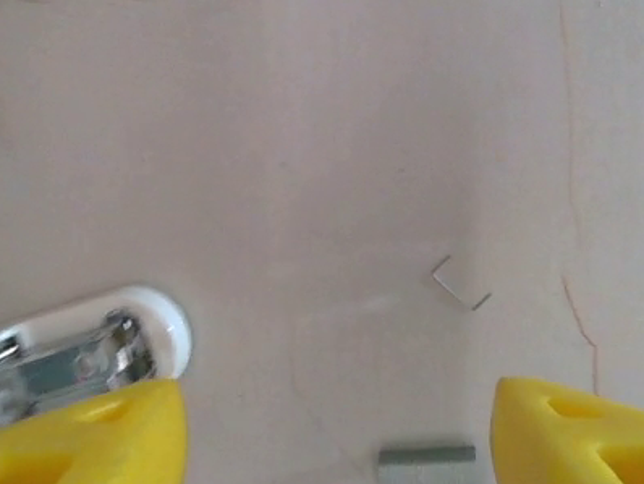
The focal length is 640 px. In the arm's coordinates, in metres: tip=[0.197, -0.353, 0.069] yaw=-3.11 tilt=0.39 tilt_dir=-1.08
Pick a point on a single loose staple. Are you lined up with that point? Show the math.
Single loose staple: at (460, 284)
Going straight down, the gripper lands at: (379, 304)
Gap right in the image: about 0.018 m
Gap up in the image: about 0.005 m
Image right, in the arm's axes = (cos(yaw), sin(yaw)) = (cos(-3.11), sin(-3.11)) = (-1.000, -0.032)
Image up, in the arm's axes = (-sin(yaw), cos(yaw)) = (0.032, -1.000)
Move = gap right * image right + gap up * image up = 0.018 * (-1.000, -0.032) + 0.005 * (0.032, -1.000) = (-0.018, -0.006) m
New position = tip + move = (0.197, -0.353) + (-0.018, -0.006) = (0.179, -0.359) m
Length of the move = sqrt((-0.018)^2 + (-0.006)^2) = 0.019 m
Lined up (within 0.02 m)? 0.019 < 0.02, so yes
